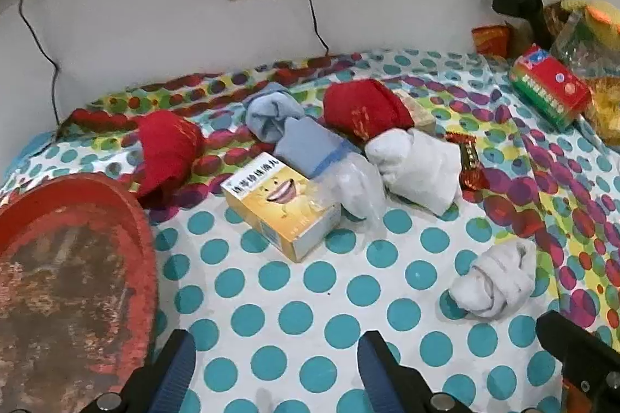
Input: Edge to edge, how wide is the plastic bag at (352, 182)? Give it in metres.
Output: 0.050 metres
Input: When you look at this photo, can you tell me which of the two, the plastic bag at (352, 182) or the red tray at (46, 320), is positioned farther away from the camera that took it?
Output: the red tray
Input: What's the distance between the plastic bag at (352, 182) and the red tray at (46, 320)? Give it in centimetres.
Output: 29.5 centimetres
